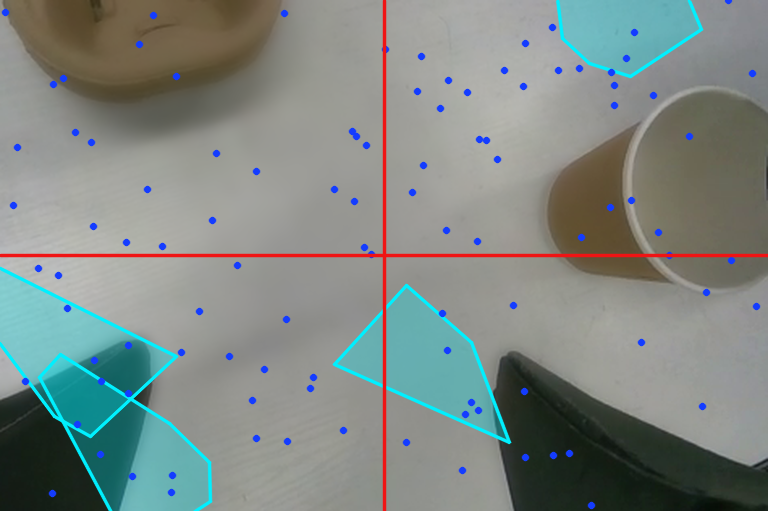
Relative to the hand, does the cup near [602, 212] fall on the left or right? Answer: Pretty sure it's right.
